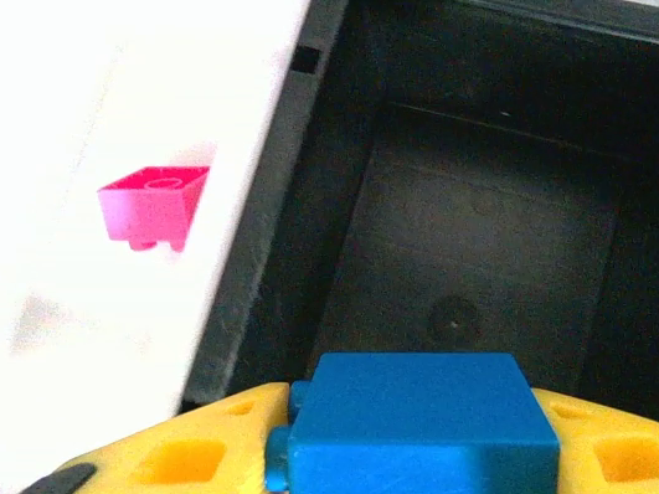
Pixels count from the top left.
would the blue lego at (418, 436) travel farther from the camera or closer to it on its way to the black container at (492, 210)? Farther
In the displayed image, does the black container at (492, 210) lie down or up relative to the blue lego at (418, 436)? Up
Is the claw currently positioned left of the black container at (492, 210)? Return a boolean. True
